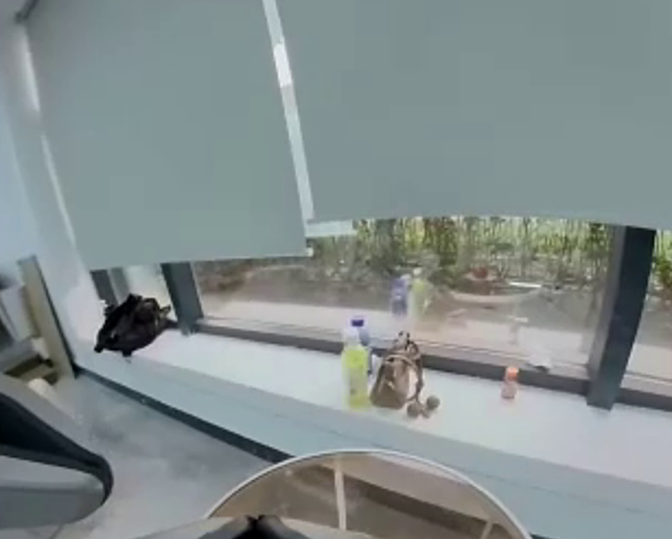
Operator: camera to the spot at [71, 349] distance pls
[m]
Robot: Around 2.16m.
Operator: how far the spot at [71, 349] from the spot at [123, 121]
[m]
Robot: My estimate is 2.00m.
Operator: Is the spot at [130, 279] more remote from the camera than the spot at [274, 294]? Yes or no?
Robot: Yes.
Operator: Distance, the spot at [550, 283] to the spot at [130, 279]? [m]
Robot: I get 2.60m.
